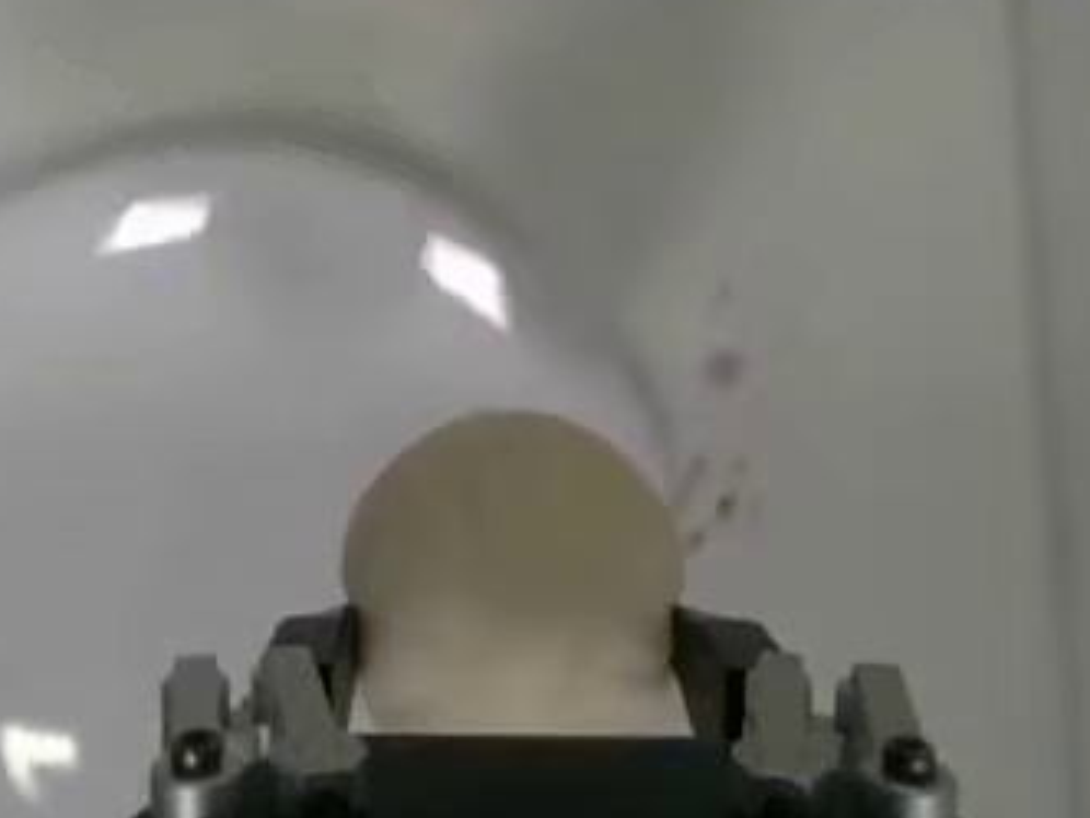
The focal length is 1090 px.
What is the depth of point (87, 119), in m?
0.394
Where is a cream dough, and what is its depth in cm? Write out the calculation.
Position in the image: (513, 540)
Endpoints: (346, 574), (681, 574)
Span in pixels = 681 − 346 = 335 px
True span ≈ 7.0 cm
Depth = focal length × true span ÷ span in pixels = 1090 × 7.0 ÷ 335 = 22.8 cm
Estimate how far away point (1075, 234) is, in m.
0.447
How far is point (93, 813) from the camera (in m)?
0.366
